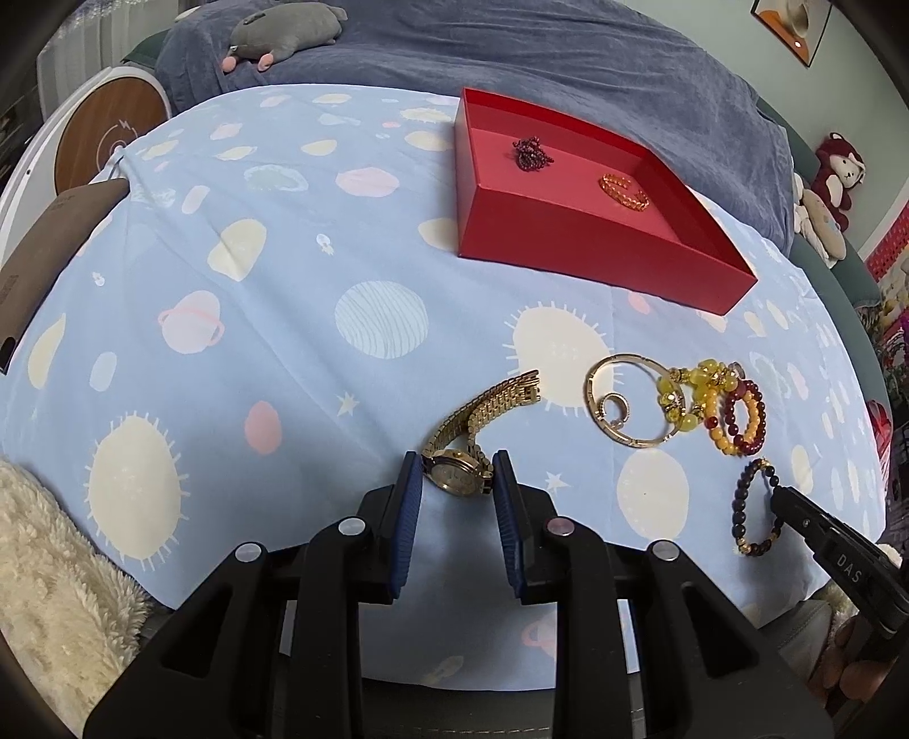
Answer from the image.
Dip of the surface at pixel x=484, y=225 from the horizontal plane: 88°
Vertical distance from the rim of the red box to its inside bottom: 49 mm
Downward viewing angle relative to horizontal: 57°
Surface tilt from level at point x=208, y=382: 0°
